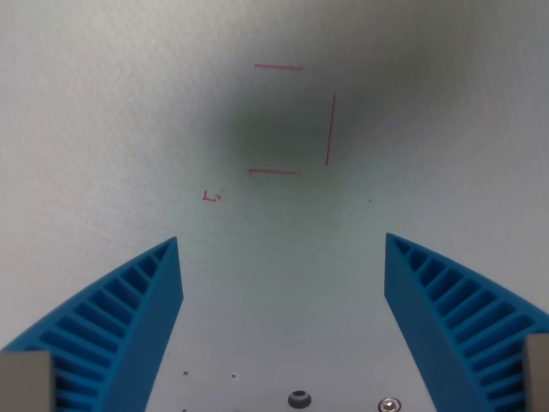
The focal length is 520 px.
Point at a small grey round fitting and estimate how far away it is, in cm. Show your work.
Location: (298, 398)
Edges: (287, 399), (310, 399)
Apparent span = 310 - 287 = 23 px
True span ≈ 1.5 cm
Distance from the camera = focal length · true span / apparent span = 520 · 1.5 / 23 = 33.9 cm
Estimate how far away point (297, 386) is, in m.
0.352
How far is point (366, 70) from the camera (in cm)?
29.3
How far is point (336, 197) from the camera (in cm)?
31.6
